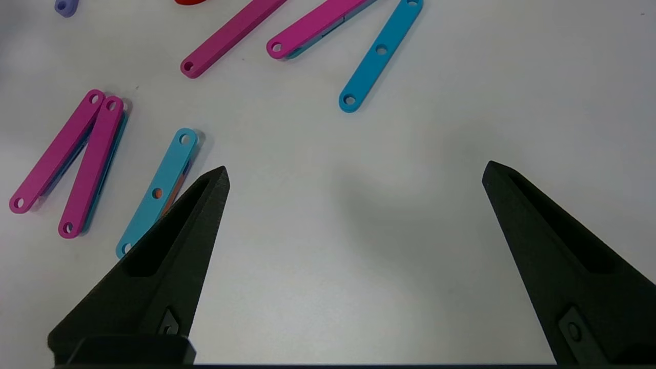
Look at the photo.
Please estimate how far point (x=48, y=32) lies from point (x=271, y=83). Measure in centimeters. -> 24.9 centimeters
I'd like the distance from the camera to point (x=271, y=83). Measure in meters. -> 0.290 meters
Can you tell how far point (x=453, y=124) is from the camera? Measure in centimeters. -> 26.1 centimeters
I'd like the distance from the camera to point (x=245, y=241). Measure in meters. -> 0.266 meters
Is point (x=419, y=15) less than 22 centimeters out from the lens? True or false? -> false
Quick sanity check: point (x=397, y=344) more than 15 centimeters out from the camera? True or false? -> true
